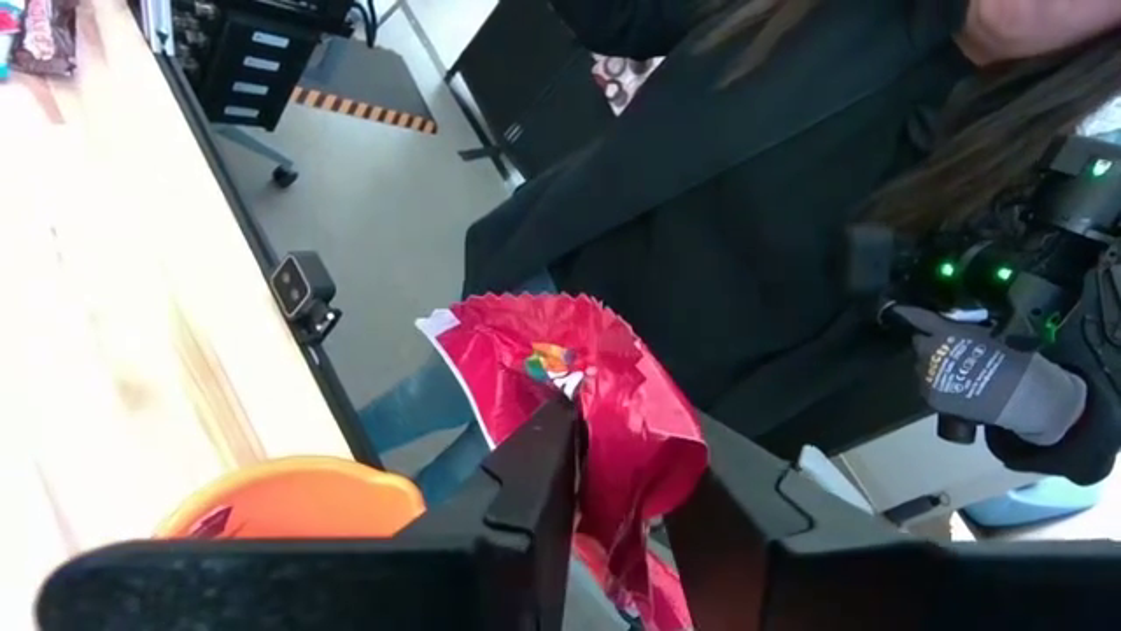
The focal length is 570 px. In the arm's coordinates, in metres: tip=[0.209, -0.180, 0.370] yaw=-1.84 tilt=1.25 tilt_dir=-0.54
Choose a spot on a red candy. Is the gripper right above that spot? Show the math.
Red candy: at (641, 428)
Going straight down, the gripper lands: below the picture
Offset right in the picture: about -0.009 m
Offset up in the picture: about -0.015 m (as if seen from straight overhead; perspective puts the point's pixel above the landing spot)
Picture right, in the arm's axes = (cos(yaw), sin(yaw)) = (cos(-1.84), sin(-1.84)) = (-0.266, -0.964)
Picture up, in the arm's axes = (-sin(yaw), cos(yaw)) = (0.964, -0.266)
Move = offset right * picture right + offset up * picture up = -0.009 * (-0.266, -0.964) + (-0.015) * (0.964, -0.266) = (-0.012, 0.013) m
New position = tip + move = (0.209, -0.180) + (-0.012, 0.013) = (0.197, -0.167) m
Length of the move = sqrt((-0.012)^2 + 0.013^2) = 0.018 m
Lined up (within 0.02 m)? 0.018 < 0.02, so yes
